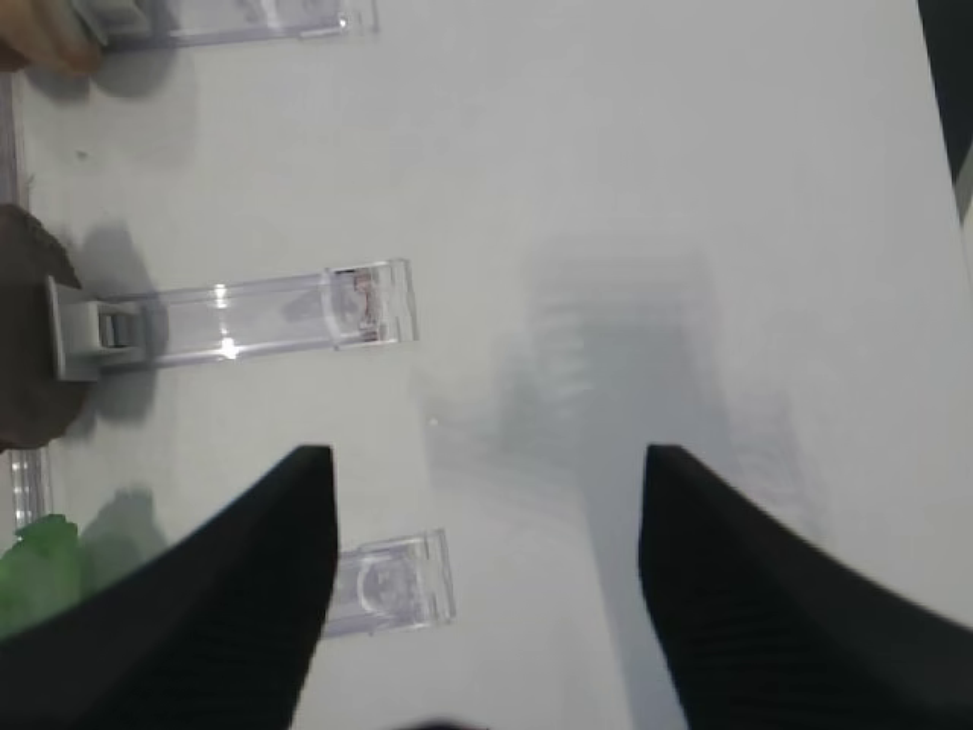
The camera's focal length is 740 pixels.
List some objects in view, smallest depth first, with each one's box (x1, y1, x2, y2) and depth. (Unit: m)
- green plastic object: [0, 514, 82, 639]; 0.264 m
- dark brown round object: [0, 204, 88, 452]; 0.270 m
- orange-brown object: [0, 0, 100, 75]; 0.278 m
- clear acrylic holder: [324, 529, 456, 639]; 0.331 m
- clear acrylic holder: [49, 260, 417, 380]; 0.339 m

